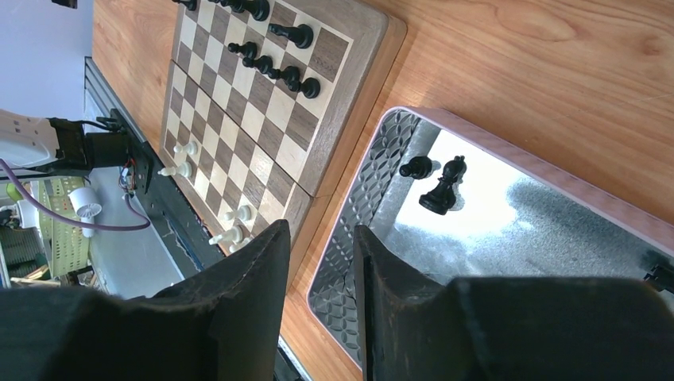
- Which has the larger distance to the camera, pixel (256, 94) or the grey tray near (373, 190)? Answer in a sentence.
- Looking at pixel (256, 94) and the grey tray near (373, 190), the one further back is pixel (256, 94).
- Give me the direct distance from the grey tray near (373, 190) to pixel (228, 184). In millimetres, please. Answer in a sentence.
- Going straight from the grey tray near (373, 190) to pixel (228, 184) covers 187 millimetres.
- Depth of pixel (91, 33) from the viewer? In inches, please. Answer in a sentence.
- From where the picture was taken, pixel (91, 33) is about 28.7 inches away.
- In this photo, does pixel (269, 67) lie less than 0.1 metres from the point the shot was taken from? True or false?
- false
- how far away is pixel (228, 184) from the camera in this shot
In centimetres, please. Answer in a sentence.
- Pixel (228, 184) is at a depth of 36.5 centimetres.
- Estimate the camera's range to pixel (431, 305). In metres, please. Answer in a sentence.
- In this image, the depth of pixel (431, 305) is roughly 0.041 metres.
